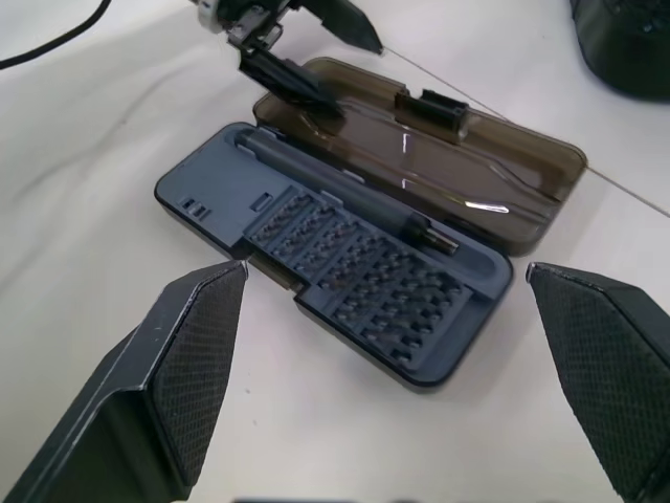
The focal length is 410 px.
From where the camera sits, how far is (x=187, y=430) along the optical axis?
0.068 meters

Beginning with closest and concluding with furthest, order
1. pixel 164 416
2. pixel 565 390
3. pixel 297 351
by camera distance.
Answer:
pixel 164 416 → pixel 565 390 → pixel 297 351

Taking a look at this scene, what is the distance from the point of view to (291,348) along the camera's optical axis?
0.199 metres

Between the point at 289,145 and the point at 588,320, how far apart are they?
0.725 ft

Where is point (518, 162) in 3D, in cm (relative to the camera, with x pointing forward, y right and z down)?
(24.2, 11.1, -5.2)

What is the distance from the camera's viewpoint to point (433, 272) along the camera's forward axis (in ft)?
0.648

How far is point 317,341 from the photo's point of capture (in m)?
0.200

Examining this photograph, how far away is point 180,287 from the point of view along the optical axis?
0.078 meters

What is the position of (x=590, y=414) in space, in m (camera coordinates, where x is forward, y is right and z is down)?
(0.077, 0.049, 0.031)

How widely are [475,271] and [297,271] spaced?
8.7 centimetres

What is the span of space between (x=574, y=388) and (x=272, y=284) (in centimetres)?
15.9

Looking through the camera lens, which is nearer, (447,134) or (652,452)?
(652,452)

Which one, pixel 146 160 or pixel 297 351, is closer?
pixel 297 351

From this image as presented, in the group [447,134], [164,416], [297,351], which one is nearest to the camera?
[164,416]

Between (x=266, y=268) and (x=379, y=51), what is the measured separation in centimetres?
20.0

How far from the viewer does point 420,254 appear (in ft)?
0.673

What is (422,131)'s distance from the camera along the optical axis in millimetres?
268

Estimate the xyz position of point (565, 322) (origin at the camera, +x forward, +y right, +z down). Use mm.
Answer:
(86, 50, 15)

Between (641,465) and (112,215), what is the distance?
10.93 inches

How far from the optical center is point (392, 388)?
0.183 m

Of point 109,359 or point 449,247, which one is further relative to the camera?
point 449,247

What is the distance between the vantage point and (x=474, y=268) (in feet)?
0.658

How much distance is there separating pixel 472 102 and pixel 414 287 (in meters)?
0.161
